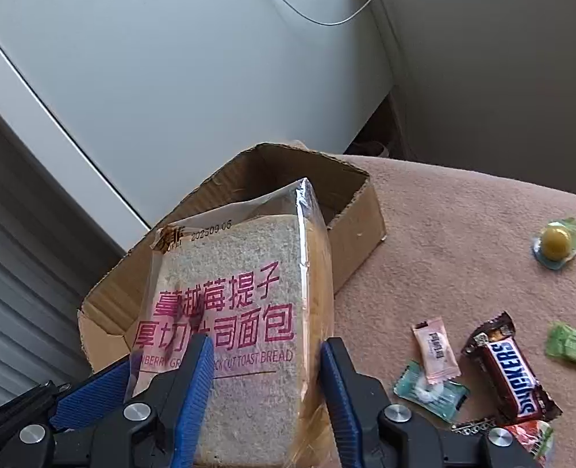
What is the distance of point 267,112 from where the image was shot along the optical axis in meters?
0.484

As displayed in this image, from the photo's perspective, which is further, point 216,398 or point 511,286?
point 511,286

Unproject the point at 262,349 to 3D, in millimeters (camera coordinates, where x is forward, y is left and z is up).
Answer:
(110, 8, -37)

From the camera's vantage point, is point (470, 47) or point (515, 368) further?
point (470, 47)

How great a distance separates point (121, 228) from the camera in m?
0.347

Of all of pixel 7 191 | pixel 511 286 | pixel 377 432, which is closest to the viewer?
pixel 377 432

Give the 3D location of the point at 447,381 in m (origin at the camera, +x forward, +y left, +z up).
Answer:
(0.194, -0.103, -0.091)

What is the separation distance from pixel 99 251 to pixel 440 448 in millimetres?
499

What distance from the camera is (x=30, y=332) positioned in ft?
1.296

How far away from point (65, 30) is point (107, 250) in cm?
31.4

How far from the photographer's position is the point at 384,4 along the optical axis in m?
0.597

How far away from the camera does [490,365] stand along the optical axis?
0.583ft

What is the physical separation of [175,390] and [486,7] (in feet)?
2.346

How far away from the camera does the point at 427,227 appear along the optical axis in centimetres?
28.7

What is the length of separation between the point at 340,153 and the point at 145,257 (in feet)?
1.376

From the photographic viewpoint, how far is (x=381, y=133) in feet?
2.731

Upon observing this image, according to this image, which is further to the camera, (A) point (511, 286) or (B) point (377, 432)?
(A) point (511, 286)

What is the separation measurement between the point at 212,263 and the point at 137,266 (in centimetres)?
23.0

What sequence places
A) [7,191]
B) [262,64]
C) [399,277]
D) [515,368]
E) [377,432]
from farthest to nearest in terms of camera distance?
1. [262,64]
2. [7,191]
3. [399,277]
4. [515,368]
5. [377,432]

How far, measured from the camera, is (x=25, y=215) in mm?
368

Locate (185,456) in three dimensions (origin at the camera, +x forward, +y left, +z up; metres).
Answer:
(0.067, 0.023, -0.051)

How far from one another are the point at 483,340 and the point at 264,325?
0.530ft

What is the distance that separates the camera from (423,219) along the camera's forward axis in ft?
0.967
